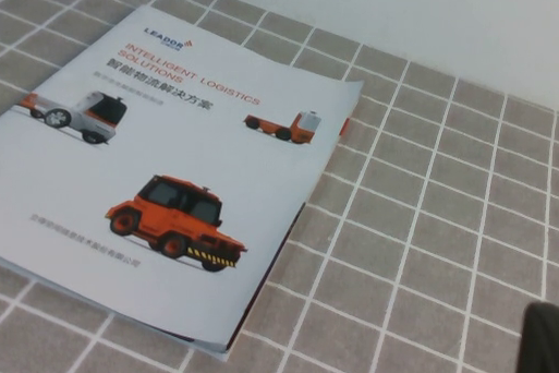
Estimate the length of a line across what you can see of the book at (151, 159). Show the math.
Actual span ≈ 21.1 cm
Edges: (16, 102), (295, 221)
Apparent span = √((295 - 16)² + (221 - 102)²) = 303 px
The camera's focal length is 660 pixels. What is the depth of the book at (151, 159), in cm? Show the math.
Distance from the camera = focal length · actual span / apparent span = 660 · 21.1 / 303 = 46.0 cm
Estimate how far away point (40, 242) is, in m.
0.385
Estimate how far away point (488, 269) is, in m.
0.457
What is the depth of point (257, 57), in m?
0.581
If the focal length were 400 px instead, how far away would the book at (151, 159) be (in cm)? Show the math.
Distance from the camera = focal length · actual span / apparent span = 400 · 21.1 / 303 = 27.9 cm
